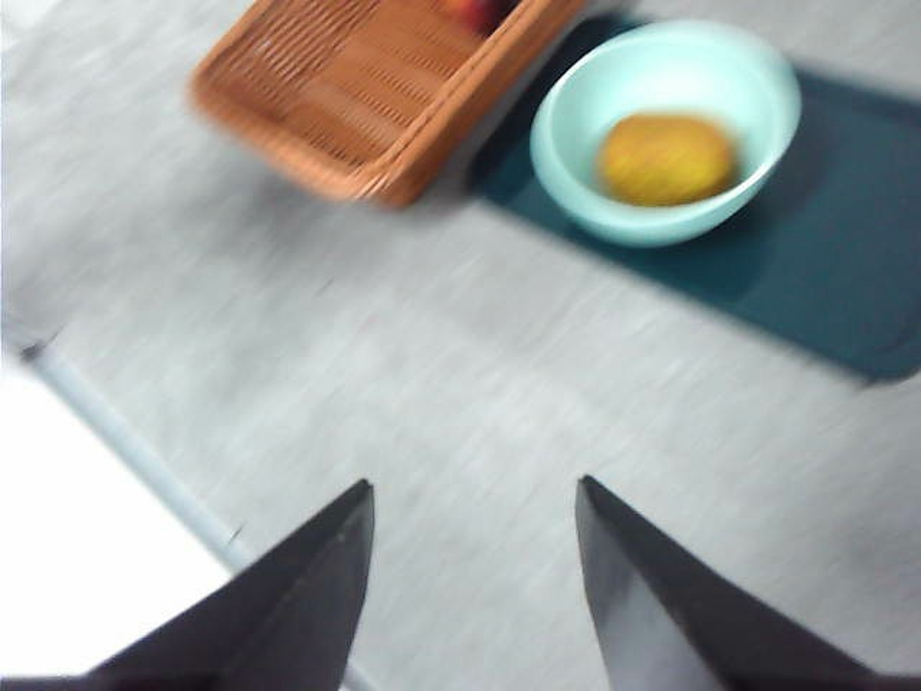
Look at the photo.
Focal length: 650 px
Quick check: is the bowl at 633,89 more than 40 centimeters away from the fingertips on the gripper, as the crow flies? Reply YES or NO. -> NO
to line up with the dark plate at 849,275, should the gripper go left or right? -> right
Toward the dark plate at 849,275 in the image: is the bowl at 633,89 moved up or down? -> down
